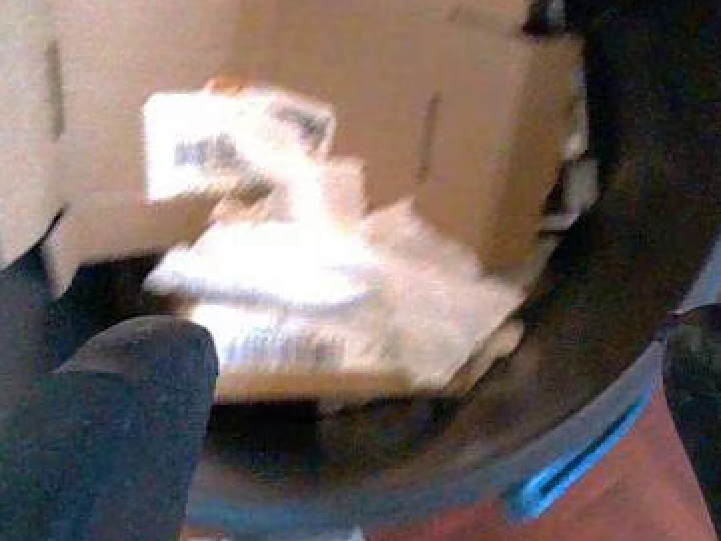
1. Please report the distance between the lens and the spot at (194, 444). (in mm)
96 millimeters.
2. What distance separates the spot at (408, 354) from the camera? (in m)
0.333 meters.
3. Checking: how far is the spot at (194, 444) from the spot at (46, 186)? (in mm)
263 millimeters.
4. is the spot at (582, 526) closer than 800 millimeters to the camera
Yep.
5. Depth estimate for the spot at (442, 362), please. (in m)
0.331 meters.
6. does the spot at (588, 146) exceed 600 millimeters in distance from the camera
Nope.
